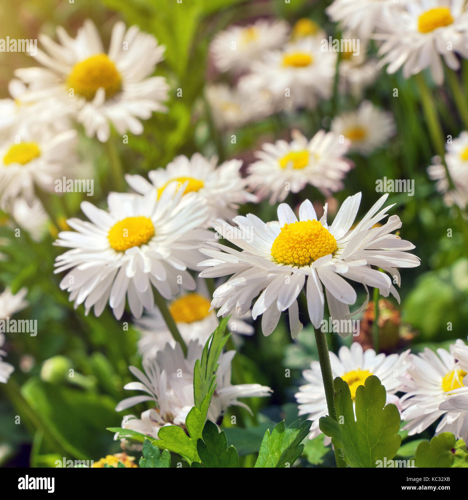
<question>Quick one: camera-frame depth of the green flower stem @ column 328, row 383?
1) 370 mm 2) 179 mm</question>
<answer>2</answer>
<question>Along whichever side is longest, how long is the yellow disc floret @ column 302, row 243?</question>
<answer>15 mm.</answer>
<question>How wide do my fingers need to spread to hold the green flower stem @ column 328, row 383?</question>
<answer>2 mm.</answer>
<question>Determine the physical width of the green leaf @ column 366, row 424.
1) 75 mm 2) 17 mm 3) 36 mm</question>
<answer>2</answer>
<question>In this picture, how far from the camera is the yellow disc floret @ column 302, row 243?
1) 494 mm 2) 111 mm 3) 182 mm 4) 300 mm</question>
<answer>3</answer>
